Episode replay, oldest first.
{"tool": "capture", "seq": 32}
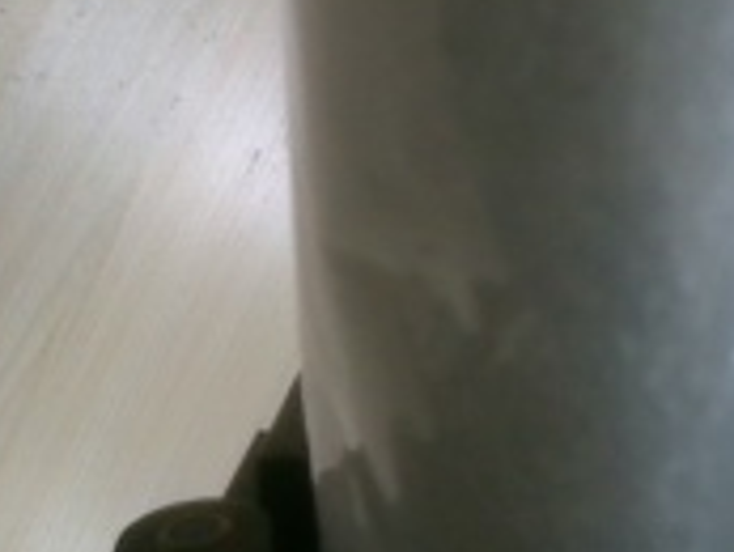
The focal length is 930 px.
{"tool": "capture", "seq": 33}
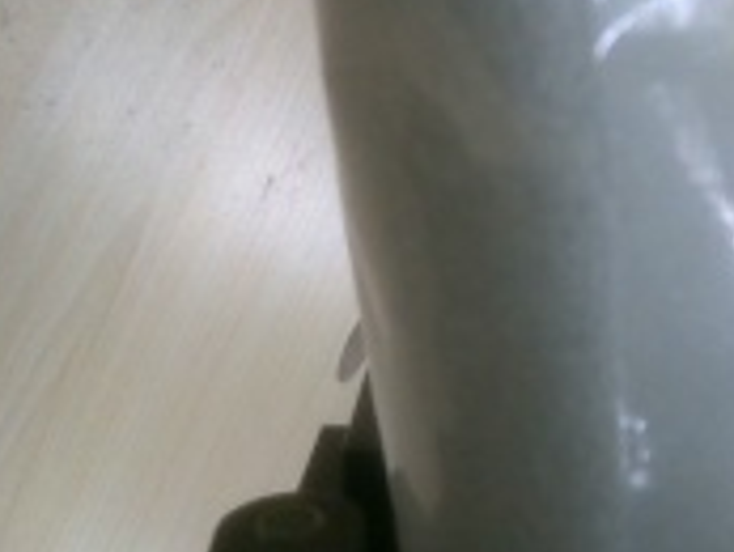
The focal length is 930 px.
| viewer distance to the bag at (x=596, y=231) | 6 cm |
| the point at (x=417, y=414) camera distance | 7 cm |
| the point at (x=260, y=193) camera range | 36 cm |
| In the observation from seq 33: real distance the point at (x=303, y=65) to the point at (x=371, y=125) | 29 cm |
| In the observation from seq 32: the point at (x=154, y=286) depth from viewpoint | 33 cm |
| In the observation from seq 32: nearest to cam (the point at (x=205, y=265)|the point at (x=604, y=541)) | the point at (x=604, y=541) |
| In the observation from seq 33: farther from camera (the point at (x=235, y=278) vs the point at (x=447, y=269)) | the point at (x=235, y=278) |
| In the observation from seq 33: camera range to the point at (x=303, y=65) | 35 cm |
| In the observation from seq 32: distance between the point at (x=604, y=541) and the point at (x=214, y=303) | 33 cm |
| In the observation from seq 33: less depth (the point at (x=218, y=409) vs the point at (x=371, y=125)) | the point at (x=371, y=125) |
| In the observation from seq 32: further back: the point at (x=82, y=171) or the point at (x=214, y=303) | the point at (x=214, y=303) |
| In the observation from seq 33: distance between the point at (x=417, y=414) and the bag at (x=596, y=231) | 2 cm |
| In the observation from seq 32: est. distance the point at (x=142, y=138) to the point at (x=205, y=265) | 9 cm |
